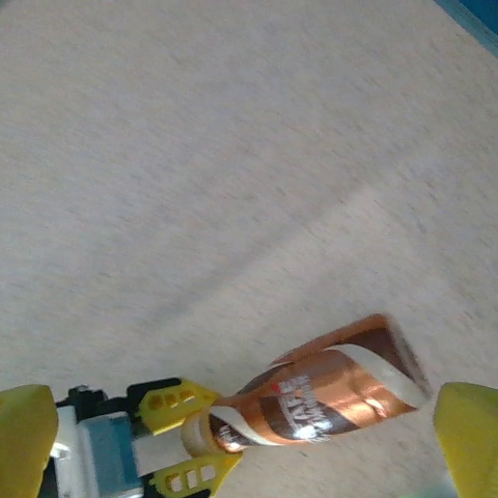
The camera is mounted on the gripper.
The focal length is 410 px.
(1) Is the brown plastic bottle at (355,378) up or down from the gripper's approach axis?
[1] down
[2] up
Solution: [1]
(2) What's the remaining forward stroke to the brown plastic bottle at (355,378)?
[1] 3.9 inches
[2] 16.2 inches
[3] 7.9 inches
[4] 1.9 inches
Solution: [1]
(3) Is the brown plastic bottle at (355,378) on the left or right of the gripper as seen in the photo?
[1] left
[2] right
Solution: [2]
